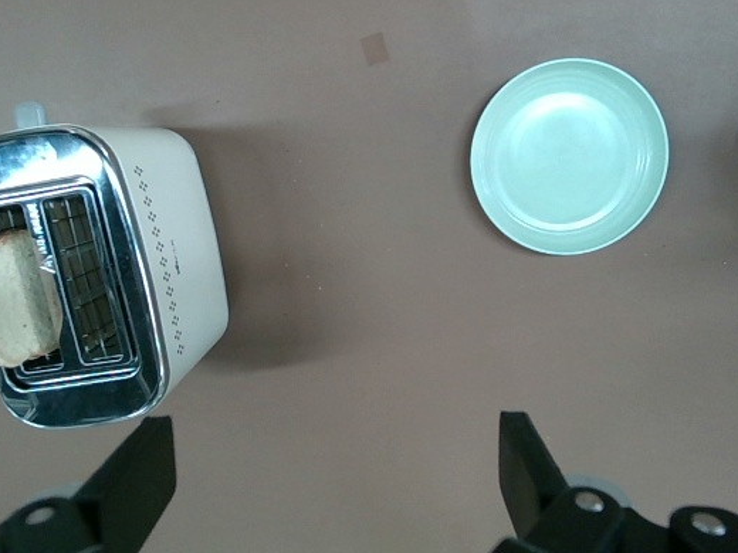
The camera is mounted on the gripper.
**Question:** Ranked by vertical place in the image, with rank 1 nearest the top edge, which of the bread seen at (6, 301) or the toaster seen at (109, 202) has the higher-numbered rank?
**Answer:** The bread.

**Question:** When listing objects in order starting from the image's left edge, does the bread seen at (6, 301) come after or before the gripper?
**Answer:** Before.

